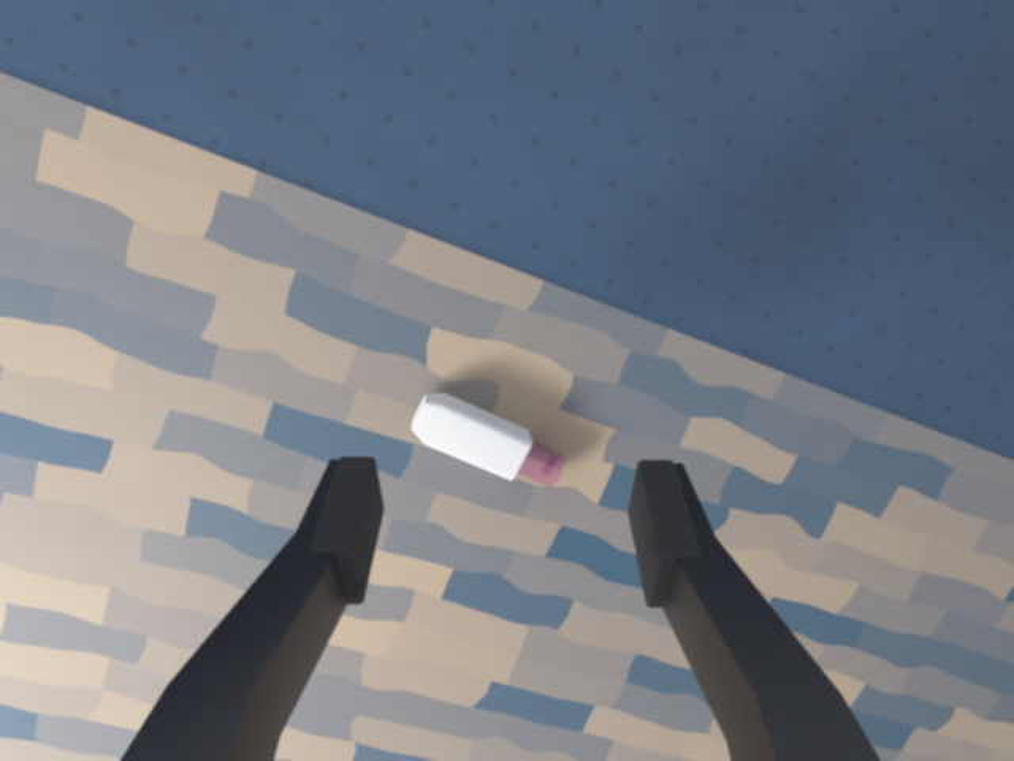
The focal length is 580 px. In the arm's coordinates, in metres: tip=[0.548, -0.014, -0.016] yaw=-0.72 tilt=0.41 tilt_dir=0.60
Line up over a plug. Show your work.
Plug: at (485, 439)
Going straight down, the gripper lands at: (486, 404)
Offset right in the image ≈ -0.001 m
Offset up in the image ≈ -0.008 m
Image right, in the arm's axes = (cos(yaw), sin(yaw)) = (cos(-0.72), sin(-0.72)) = (0.752, -0.659)
Image up, in the arm's axes = (-sin(yaw), cos(yaw)) = (0.659, 0.752)
Move = offset right × image right + offset up × image up = -0.001 × (0.752, -0.659) + (-0.008) × (0.659, 0.752) = (-0.006, -0.005) m
New position = tip + move = (0.548, -0.014) + (-0.006, -0.005) = (0.542, -0.019) m
Distance to move = √((-0.006)² + (-0.005)²) = 0.008 m
Lined up to begin with (within 0.02 m)? 0.008 < 0.02, so yes
